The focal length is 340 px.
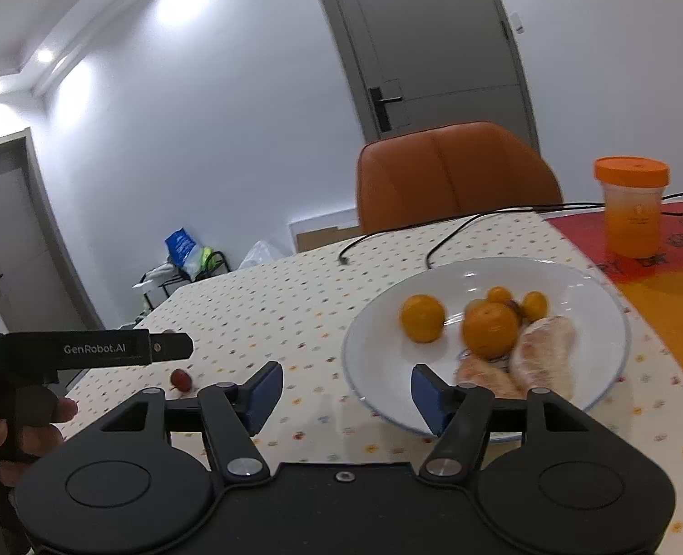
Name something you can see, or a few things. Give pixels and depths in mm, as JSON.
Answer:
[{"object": "plate", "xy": [576, 279], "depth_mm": 233}, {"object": "red fruit", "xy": [180, 379], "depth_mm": 305}, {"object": "orange-lidded jar", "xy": [632, 206], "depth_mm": 266}, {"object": "orange", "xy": [490, 329], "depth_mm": 217}]

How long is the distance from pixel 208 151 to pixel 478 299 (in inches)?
74.77

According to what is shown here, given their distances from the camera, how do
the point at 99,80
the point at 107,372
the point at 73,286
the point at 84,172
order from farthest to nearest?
the point at 73,286 → the point at 84,172 → the point at 99,80 → the point at 107,372

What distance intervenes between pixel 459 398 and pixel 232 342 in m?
0.338

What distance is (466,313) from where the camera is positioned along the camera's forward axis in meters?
0.262

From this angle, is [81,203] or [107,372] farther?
[81,203]

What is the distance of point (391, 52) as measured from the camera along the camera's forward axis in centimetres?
140.2

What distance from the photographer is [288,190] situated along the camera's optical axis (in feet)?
5.900

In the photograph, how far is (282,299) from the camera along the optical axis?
450 mm

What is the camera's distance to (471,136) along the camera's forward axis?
69.0 centimetres

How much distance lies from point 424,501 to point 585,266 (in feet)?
1.168

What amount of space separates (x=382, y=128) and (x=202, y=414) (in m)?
1.713

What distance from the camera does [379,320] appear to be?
11.06 inches

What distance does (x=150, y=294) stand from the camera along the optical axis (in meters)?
2.073

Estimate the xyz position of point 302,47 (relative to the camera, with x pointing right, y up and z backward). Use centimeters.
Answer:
(-20.5, 119.1, -145.3)

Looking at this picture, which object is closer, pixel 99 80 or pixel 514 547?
pixel 514 547

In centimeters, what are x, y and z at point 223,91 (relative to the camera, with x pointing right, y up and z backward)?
(-65.4, 104.0, -160.4)

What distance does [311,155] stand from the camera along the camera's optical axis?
1701mm
